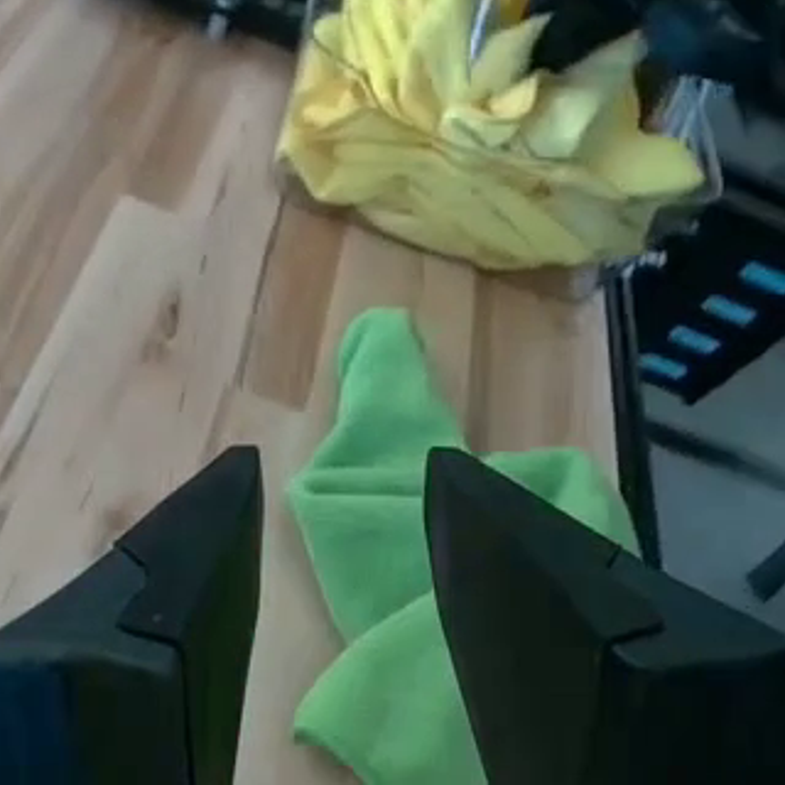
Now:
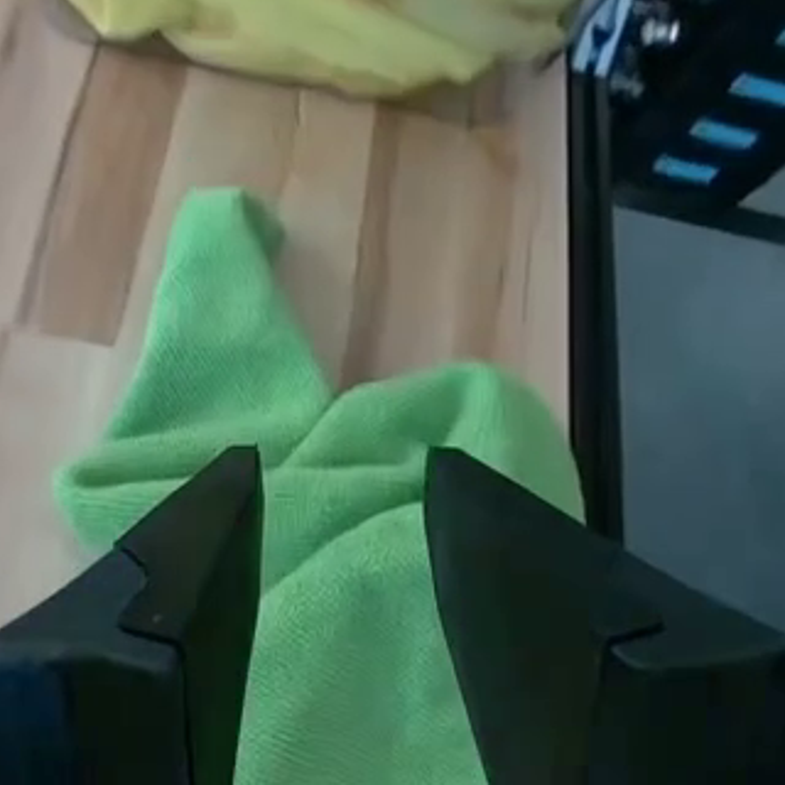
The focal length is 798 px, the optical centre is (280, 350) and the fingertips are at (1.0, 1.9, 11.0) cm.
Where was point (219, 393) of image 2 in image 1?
[396, 447]
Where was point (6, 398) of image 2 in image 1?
[230, 434]
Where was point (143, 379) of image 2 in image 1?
[343, 428]
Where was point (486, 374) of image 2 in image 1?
[582, 455]
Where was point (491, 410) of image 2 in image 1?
[587, 480]
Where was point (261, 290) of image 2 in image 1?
[423, 381]
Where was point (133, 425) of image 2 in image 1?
[338, 459]
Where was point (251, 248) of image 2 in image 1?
[416, 351]
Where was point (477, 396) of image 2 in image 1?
[576, 470]
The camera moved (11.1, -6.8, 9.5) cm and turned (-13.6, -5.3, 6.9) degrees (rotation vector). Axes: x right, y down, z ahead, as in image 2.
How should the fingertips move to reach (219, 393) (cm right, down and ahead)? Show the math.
Match in image 1: (396, 447)
Lens distortion: small
Corrected for the turn = (396, 447) rotated by (13.6, 5.3, -6.9) degrees = (473, 238)
Shift in x = 473 − 219 = 254 px
Pixels from centre = 473 − 280 = 193 px
Depth = (focal length × move right − pixels from centre × move ahead) ÷ shift = (798 × 11.1 − 193 × 9.5) ÷ 254 = (8857.8 − 1833.5) ÷ 254 = 7024.3 ÷ 254 = 27.7 cm
Right of the camera = (x − centre x) × depth ÷ focal length = (219 − 280) × 27.7 ÷ 798 = -2.1 cm
Down from the camera = (y − centre y) × depth ÷ focal length = (393 − 350) × 27.7 ÷ 798 = 1.5 cm
From the fingertips = (right, down, depth) − fingertips = (-2.1, 1.5, 27.7) − (1.0, 1.9, 11.0) = (-3.1, -0.4, 16.7) cm
Would the fingertips close on that exact spot? no
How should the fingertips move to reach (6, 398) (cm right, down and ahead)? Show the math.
Match in image 1: (230, 434)
Lens distortion: small
Corrected for the turn = (230, 434) rotated by (13.6, 5.3, -6.9) degrees = (303, 245)
Shift in x = 303 − 6 = 297 px
Pixels from centre = 303 − 280 = 23 px
Depth = (focal length × move right − pixels from centre × move ahead) ÷ shift = (798 × 11.1 − 23 × 9.5) ÷ 297 = (8857.8 − 218.5) ÷ 297 = 8639.3 ÷ 297 = 29.1 cm
Right of the camera = (x − centre x) × depth ÷ focal length = (6 − 280) × 29.1 ÷ 798 = -10.0 cm
Down from the camera = (y − centre y) × depth ÷ focal length = (398 − 350) × 29.1 ÷ 798 = 1.8 cm
From the fingertips = (right, down, depth) − fingertips = (-10.0, 1.8, 29.1) − (1.0, 1.9, 11.0) = (-11.0, -0.1, 18.1) cm
Would the fingertips close on that exact spot? no
